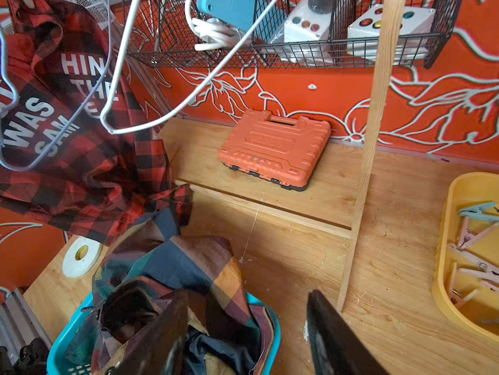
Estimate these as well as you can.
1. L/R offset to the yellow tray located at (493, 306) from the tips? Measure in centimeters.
36.3 to the right
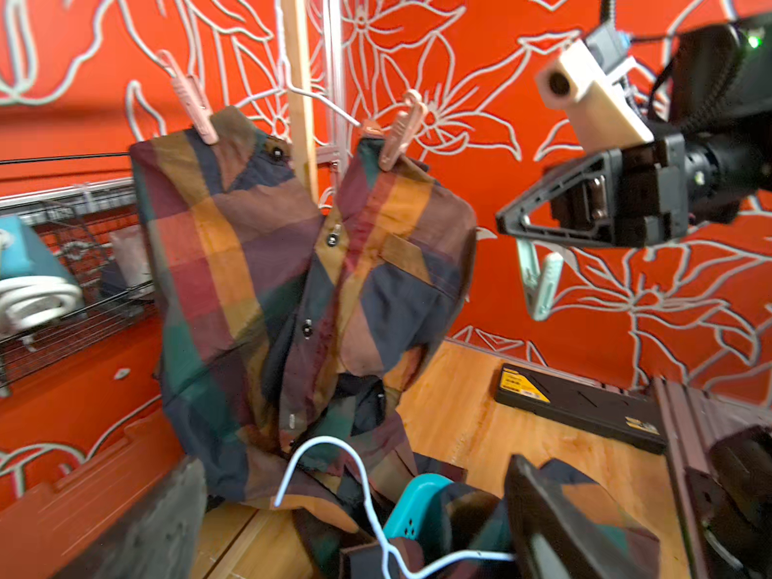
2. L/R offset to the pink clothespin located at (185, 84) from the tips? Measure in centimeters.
15.6 to the left
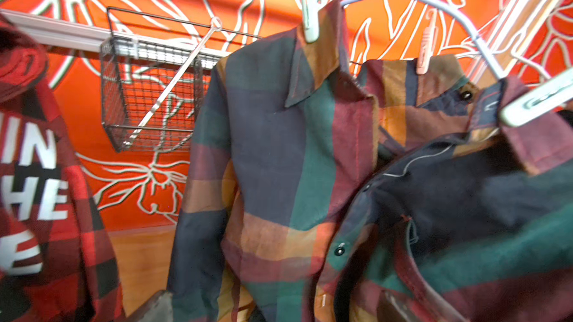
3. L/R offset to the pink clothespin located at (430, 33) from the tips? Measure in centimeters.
21.8 to the right
